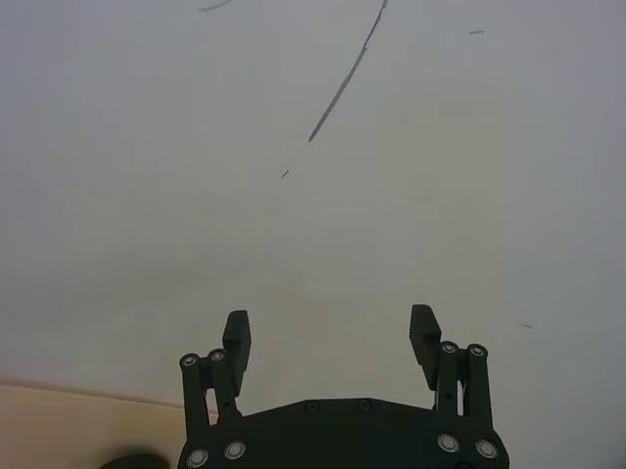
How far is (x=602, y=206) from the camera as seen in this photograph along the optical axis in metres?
0.236

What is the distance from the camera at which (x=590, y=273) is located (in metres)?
0.257

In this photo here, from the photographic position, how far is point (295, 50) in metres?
0.198

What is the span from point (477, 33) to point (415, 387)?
10.06 inches

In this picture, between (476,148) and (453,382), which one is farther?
(476,148)

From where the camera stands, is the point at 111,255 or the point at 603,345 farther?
the point at 603,345

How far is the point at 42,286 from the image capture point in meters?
0.252

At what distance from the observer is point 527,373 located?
0.300 meters

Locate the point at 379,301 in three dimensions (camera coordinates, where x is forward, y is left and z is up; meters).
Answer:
(0.270, -0.045, -0.047)

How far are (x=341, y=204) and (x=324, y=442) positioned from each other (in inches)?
6.03

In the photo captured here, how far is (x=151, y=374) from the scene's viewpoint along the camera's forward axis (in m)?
0.289

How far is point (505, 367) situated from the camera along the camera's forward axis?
0.975ft

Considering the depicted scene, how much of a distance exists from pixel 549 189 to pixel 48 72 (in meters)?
0.287

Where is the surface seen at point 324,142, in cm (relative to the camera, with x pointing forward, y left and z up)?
(21.8, -0.5, 5.3)

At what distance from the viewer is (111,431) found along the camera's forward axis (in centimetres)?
28.7

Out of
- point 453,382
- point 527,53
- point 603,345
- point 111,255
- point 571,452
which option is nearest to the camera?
point 453,382

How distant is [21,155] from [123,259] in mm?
80

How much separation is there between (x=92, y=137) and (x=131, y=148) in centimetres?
2.1

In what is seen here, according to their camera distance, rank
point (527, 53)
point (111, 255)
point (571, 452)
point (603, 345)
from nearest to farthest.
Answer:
point (527, 53)
point (111, 255)
point (603, 345)
point (571, 452)

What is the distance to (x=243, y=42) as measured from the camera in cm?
19.6

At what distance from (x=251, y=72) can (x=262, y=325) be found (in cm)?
16.9

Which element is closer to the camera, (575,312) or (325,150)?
(325,150)

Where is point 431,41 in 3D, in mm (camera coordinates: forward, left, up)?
(197, -61, 100)
